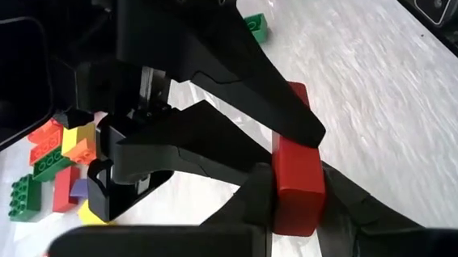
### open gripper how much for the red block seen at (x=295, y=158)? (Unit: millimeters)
Roughly 15 mm.

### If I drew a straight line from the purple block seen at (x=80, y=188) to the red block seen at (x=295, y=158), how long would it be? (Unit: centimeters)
Approximately 37.6 cm.

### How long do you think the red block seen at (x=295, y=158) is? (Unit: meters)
Probably 0.031 m.

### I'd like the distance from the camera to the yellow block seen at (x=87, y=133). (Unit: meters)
I'd say 0.396 m.

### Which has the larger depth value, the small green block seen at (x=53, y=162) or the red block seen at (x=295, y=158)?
The small green block.

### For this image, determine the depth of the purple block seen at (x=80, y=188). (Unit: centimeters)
Around 35.5 cm.

